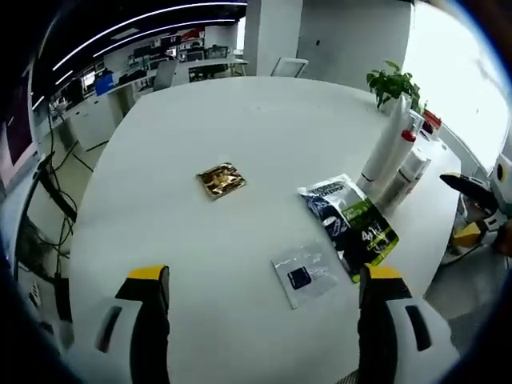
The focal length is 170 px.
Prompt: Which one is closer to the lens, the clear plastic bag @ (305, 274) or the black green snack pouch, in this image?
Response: The clear plastic bag

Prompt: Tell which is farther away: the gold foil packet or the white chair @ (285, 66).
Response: The white chair

